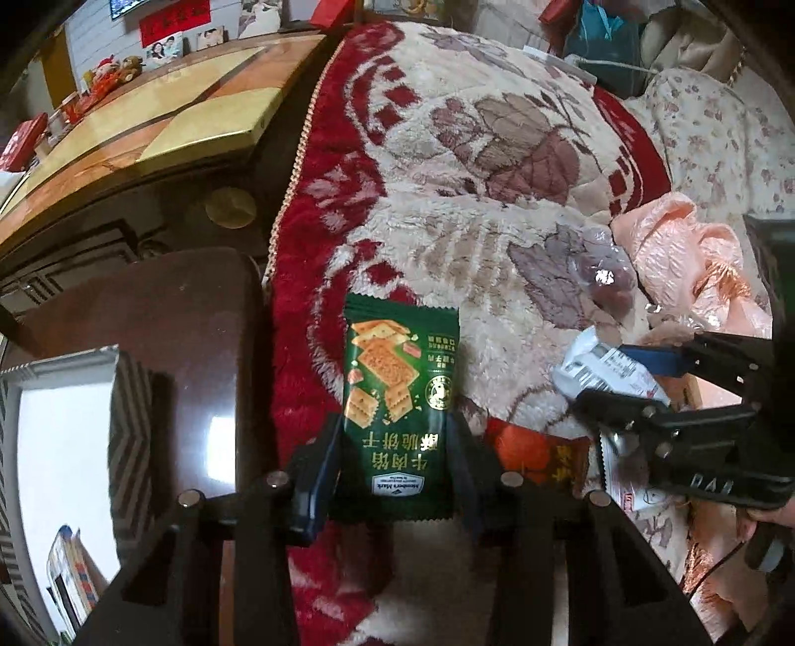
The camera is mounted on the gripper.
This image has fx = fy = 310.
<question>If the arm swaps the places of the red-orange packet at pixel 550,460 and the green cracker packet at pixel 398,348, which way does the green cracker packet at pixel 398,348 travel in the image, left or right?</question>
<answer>right</answer>
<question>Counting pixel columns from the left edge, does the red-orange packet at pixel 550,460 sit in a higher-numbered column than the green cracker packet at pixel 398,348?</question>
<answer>yes</answer>
